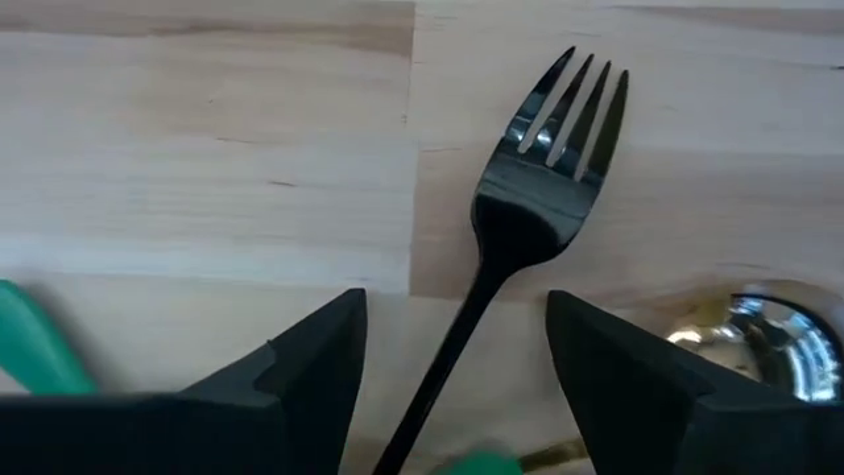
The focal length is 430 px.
Which way and how far, horizontally and vertically, to line the fingers up with the fork in inches? Digits only. Positive means left and up. -0.7, 1.1
Shift needed to aim at the green handle seen at (40, 362), excluding any forward motion in inches? Digits only. Use signs: + is left and up. 4.1, -0.4
please estimate depth for the green handle seen at (40, 362)
(Unit: inches) Digits only. 4.2
